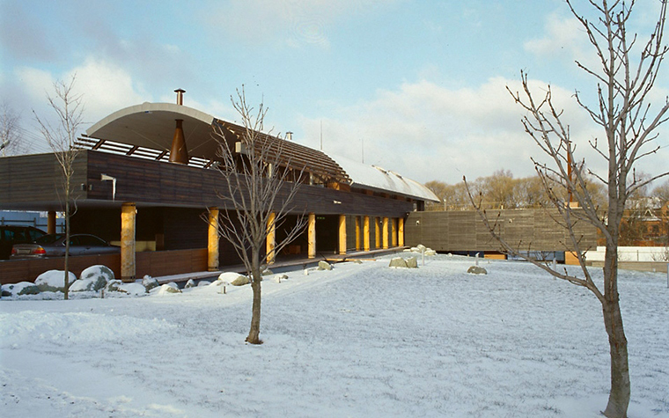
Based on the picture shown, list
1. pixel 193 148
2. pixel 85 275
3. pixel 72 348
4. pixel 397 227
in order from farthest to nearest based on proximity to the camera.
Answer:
pixel 397 227 > pixel 193 148 > pixel 85 275 > pixel 72 348

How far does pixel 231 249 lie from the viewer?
69.3ft

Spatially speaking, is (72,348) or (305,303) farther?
(305,303)

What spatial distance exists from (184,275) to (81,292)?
14.0ft

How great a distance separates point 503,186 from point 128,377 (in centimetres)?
6083

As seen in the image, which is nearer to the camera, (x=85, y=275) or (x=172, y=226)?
(x=85, y=275)

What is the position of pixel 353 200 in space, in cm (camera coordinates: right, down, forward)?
(123, -57, 2867)

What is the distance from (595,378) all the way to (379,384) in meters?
2.88

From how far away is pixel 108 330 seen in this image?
728 centimetres

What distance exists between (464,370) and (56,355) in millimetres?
5506

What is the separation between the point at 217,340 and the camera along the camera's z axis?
287 inches

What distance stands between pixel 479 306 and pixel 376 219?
22.6 m

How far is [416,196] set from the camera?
135ft

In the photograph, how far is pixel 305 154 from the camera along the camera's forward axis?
82.5ft

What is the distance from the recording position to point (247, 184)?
7734 mm

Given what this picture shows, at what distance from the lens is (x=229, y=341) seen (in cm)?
721

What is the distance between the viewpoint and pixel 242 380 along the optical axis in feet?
17.6

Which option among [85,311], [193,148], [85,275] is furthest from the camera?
[193,148]

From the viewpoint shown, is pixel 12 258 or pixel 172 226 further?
pixel 172 226

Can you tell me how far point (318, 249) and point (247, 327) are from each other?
22255 millimetres

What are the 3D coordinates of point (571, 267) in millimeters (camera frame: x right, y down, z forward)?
(13221, 3287, 24578)

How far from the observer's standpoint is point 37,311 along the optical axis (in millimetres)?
7793

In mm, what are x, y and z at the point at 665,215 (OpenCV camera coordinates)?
(27429, 510, 36500)
